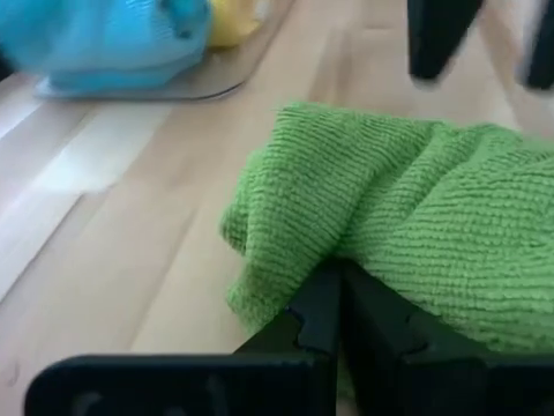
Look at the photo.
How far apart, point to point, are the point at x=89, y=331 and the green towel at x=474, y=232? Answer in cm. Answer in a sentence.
The actual distance between the point at x=89, y=331 and the green towel at x=474, y=232 is close to 11.7 cm.
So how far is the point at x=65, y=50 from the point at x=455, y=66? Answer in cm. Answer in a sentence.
The vector from the point at x=65, y=50 to the point at x=455, y=66 has a length of 21.1 cm.
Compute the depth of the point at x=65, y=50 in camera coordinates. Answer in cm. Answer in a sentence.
The picture puts the point at x=65, y=50 at a depth of 20.7 cm.
